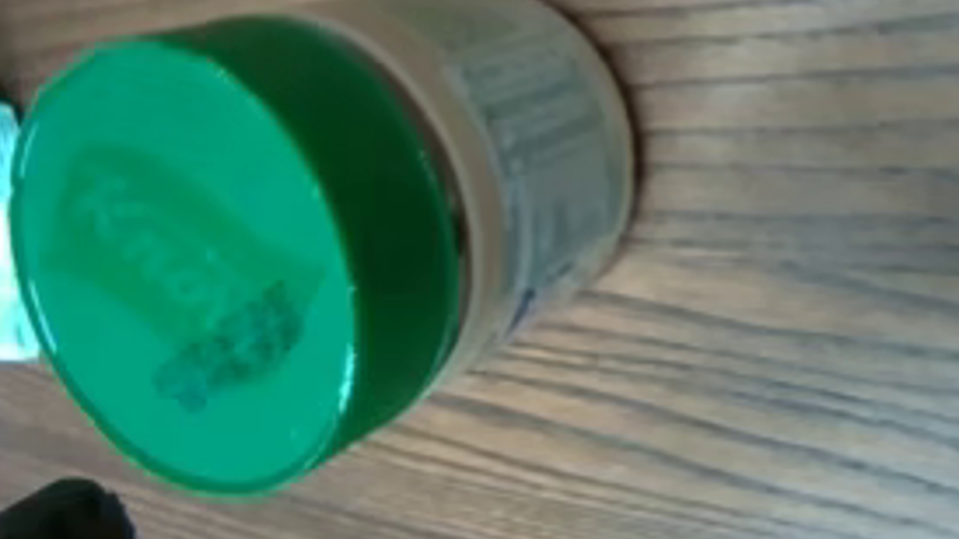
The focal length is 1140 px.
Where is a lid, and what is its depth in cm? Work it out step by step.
Pixel: (229, 208)
Edges: (132, 40), (337, 450)
Apparent size = √((337 − 132)² + (450 − 40)²) = 458 px
Actual size ≈ 6.0 cm
Depth = focal length × actual size / apparent size = 1140 × 6.0 / 458 = 14.9 cm
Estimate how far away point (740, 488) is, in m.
0.218
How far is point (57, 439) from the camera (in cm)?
31.2
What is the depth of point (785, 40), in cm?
19.7
